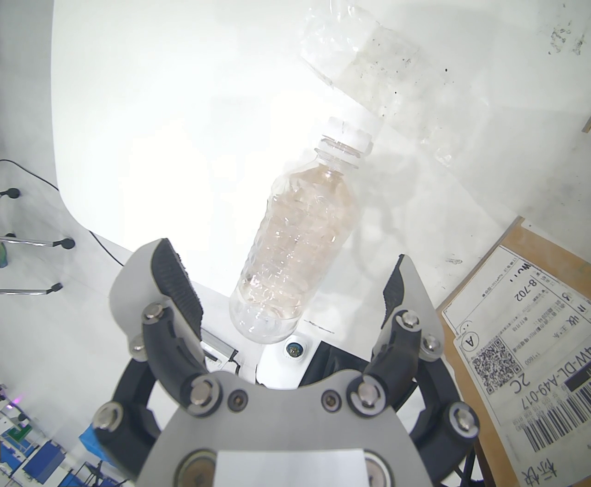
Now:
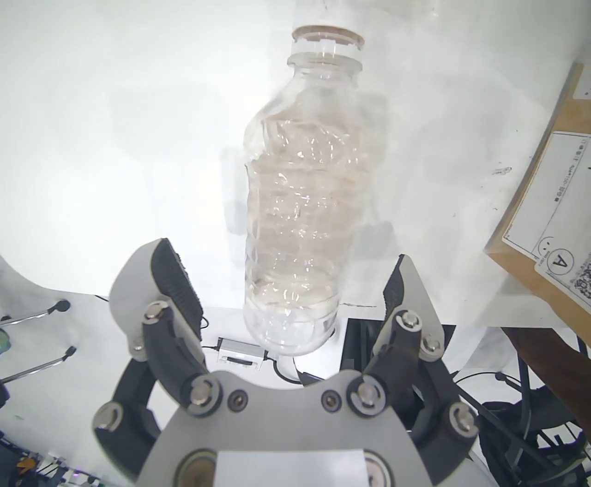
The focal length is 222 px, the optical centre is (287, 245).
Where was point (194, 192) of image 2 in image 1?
[228, 200]
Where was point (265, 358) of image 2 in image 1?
[230, 359]
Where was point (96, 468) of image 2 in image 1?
[32, 407]
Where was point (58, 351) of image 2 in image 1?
[45, 283]
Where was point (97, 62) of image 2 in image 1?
[195, 94]
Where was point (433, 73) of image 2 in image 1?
[416, 178]
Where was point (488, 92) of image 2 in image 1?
[454, 202]
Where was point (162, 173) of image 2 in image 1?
[211, 180]
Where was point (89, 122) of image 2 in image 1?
[175, 129]
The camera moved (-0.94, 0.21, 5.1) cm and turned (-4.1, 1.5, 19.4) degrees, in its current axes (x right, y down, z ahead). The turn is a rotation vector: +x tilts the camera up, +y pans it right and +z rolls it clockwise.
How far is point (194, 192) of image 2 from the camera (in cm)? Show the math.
Match in image 1: (228, 200)
Lens distortion: small
With the camera's turn undone = (228, 200) rotated by (4.1, -1.5, -19.4) degrees = (206, 207)
Parallax in y = 207 - 192 = 15 px
Pixels from centre = 207 - 245 = -38 px
Depth = (focal length * move down - pixels from centre * move ahead) / parallax = (222 * 0.21 - (-38) * 5.1) / 15 = (46.62 - (-193.8)) / 15 = 240.42 / 15 = 16.0 cm
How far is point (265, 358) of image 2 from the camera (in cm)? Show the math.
Match in image 1: (230, 359)
Lens distortion: small
With the camera's turn undone = (230, 359) rotated by (4.1, -1.5, -19.4) degrees = (263, 353)
Parallax in y = 353 - 358 = -5 px, too small to triangulate
Depth ~ 130.6 cm
